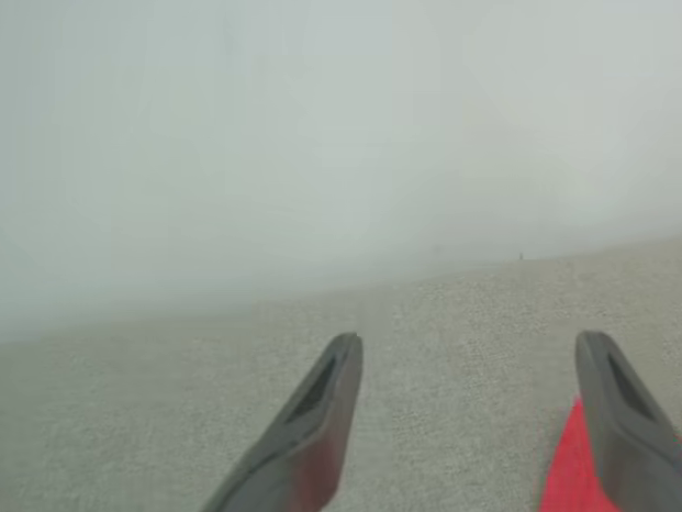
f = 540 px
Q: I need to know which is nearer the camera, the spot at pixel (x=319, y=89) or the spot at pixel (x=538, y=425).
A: The spot at pixel (x=538, y=425).
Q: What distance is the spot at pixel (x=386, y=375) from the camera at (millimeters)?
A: About 286 millimetres.
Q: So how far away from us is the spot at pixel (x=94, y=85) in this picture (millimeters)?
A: About 432 millimetres.
